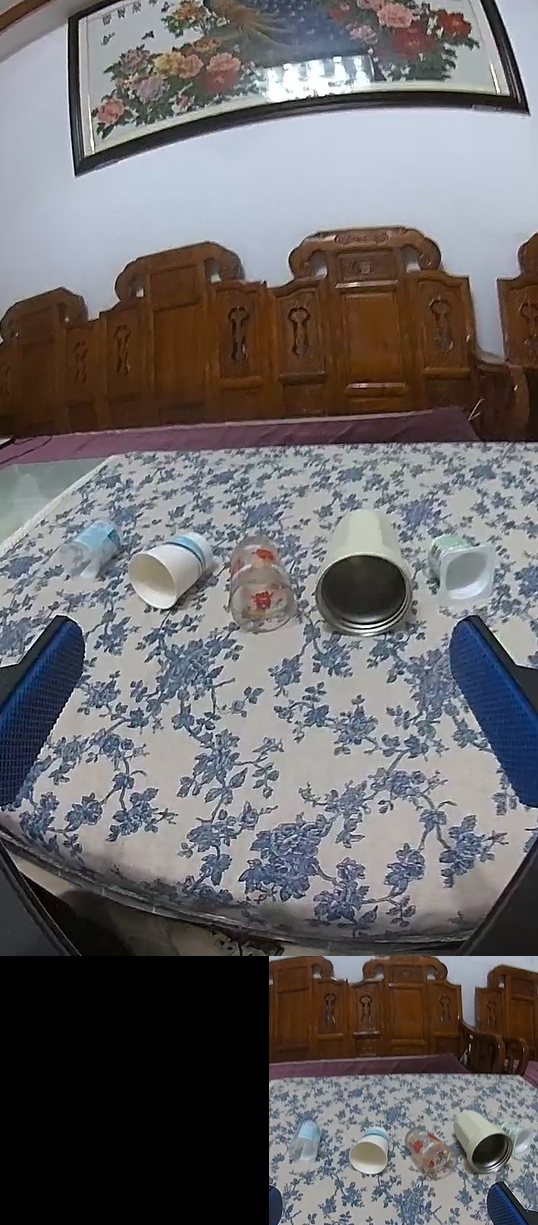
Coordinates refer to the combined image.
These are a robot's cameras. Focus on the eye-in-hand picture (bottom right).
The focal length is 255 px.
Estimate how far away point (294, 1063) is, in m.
1.435
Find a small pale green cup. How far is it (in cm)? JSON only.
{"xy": [519, 1135], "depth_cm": 49.7}
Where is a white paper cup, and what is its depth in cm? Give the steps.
Location: (370, 1151)
Opposite edges: (359, 1140), (386, 1165)
Apparent size = sqrt((386 - 359)^2 + (1165 - 1140)^2) = 37 px
Physical size ≈ 6.7 cm
Distance from the camera = focal length * physical size / apparent size = 255 * 6.7 / 37 = 46.2 cm
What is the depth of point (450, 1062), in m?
1.388
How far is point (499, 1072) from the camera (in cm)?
101.7
